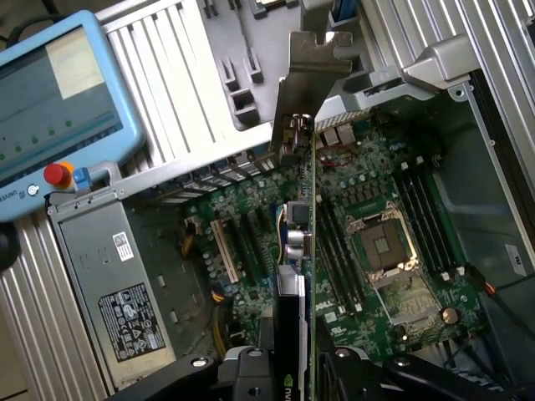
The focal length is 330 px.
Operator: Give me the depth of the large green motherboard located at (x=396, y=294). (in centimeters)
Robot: roughly 42 centimeters
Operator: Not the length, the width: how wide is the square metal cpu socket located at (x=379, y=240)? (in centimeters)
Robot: roughly 5 centimeters
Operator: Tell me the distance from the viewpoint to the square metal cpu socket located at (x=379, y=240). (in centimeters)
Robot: roughly 43 centimeters
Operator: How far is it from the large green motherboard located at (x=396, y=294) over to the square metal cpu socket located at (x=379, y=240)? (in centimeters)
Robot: roughly 7 centimeters
